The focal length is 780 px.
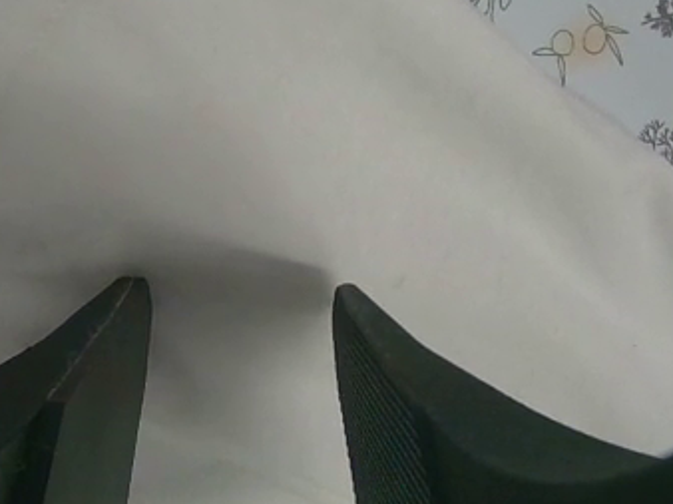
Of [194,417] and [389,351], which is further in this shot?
[194,417]

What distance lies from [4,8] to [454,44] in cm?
8.8

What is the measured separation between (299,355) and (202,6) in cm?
7.4

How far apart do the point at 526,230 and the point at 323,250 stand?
0.050 metres

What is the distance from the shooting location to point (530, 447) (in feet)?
0.250

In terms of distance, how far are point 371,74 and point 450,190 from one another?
0.032m

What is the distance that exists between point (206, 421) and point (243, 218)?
0.044 metres

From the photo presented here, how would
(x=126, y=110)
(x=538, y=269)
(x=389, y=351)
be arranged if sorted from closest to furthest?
(x=389, y=351), (x=126, y=110), (x=538, y=269)

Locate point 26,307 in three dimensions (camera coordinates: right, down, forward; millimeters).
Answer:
(-57, 10, 138)

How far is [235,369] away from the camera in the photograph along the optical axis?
160 mm

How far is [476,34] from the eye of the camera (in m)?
0.165

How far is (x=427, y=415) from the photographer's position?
85 millimetres

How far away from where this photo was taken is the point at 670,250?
200 mm

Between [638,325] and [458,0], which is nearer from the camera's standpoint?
[458,0]

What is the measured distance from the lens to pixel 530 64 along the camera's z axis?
177mm

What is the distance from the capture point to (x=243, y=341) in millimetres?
159

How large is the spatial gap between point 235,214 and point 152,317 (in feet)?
0.085

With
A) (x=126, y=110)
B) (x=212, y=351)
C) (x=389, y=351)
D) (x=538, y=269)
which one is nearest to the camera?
(x=389, y=351)

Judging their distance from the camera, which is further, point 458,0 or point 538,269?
point 538,269

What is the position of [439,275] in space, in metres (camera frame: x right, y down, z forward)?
(0.022, 0.005, 0.175)

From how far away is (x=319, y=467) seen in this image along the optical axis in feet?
0.580

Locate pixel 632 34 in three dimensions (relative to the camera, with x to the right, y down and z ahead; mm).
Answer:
(68, -51, 187)

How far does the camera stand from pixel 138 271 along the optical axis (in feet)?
0.480
